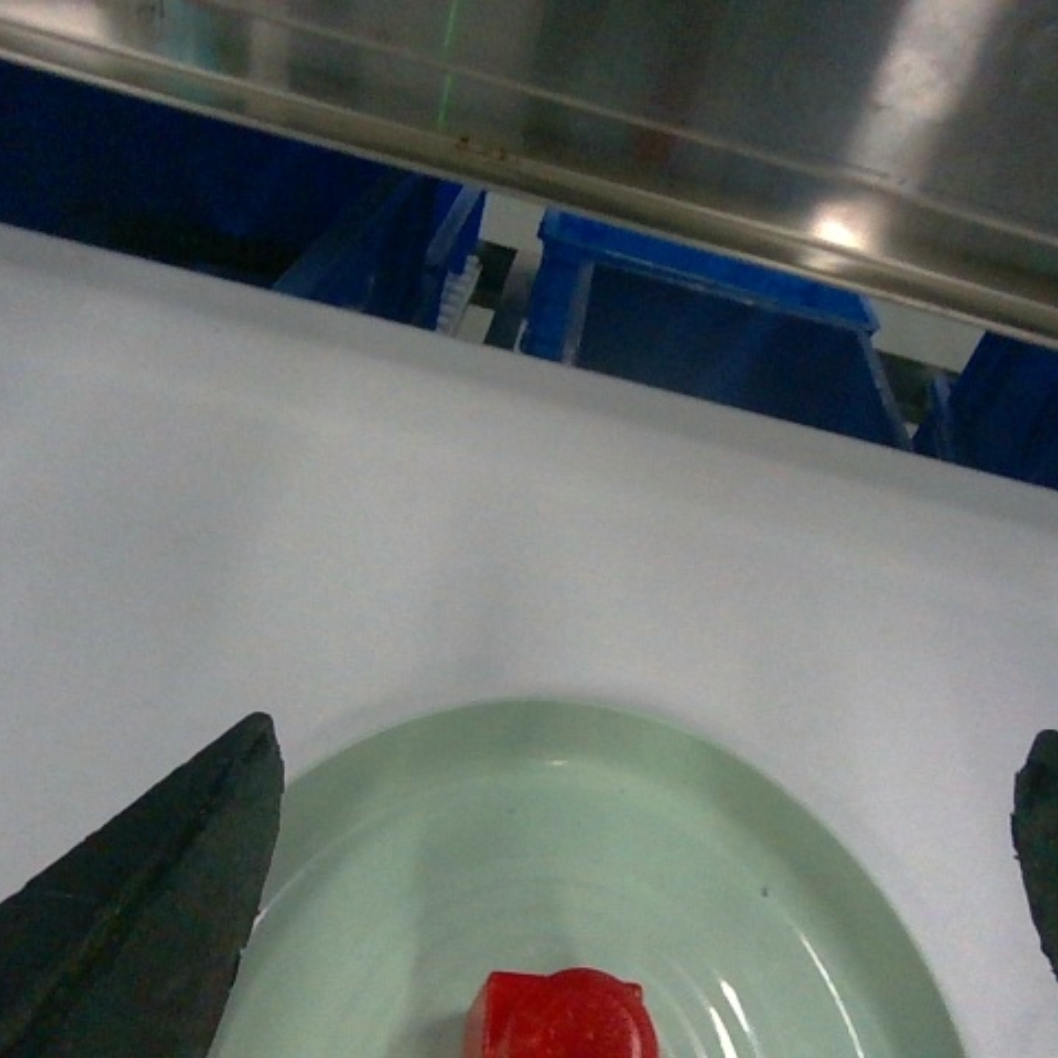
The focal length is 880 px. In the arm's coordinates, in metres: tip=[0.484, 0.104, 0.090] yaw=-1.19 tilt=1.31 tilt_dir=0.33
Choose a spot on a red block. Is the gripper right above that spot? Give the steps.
Red block: at (563, 1019)
Where the gripper would land: (531, 971)
Offset right in the image ≈ 0.005 m
Offset up in the image ≈ -0.009 m
Image right, in the arm's axes = (cos(yaw), sin(yaw)) = (cos(-1.19), sin(-1.19)) = (0.372, -0.928)
Image up, in the arm's axes = (-sin(yaw), cos(yaw)) = (0.928, 0.372)
Move = offset right * image right + offset up * image up = 0.005 * (0.372, -0.928) + (-0.009) * (0.928, 0.372) = (-0.006, -0.008) m
New position = tip + move = (0.484, 0.104) + (-0.006, -0.008) = (0.478, 0.096) m
Distance to move = sqrt((-0.006)^2 + (-0.008)^2) = 0.010 m
Lined up (within 0.02 m)? 0.010 < 0.02, so yes
